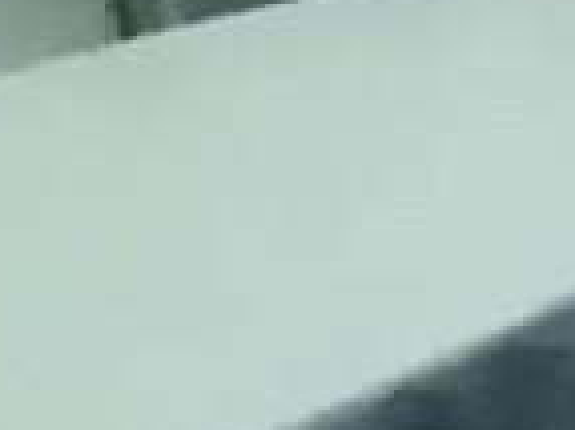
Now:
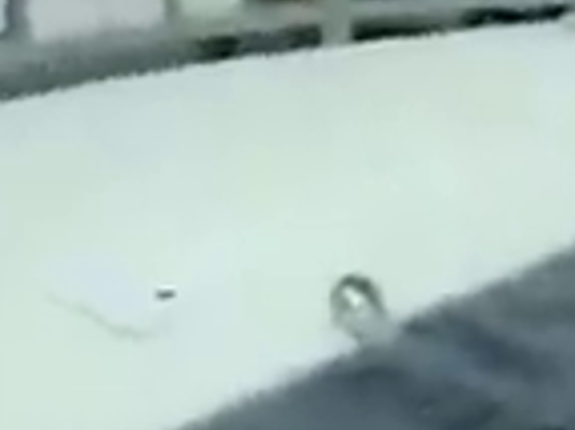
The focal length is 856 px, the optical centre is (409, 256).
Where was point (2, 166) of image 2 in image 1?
[427, 34]
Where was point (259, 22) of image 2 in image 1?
out of view
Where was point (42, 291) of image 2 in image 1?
[547, 126]
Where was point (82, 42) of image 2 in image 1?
out of view
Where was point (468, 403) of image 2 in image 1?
out of view
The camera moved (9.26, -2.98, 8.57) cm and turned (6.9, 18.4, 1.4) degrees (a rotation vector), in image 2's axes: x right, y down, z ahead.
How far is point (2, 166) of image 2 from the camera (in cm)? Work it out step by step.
Same point in image 1: (427, 34)
Lens distortion: too large to triangulate
Depth by eye ≈ 57.1 cm
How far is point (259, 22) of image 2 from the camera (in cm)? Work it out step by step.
Same point in image 1: out of view, so can't triangulate
Depth by eye ≈ 244.5 cm
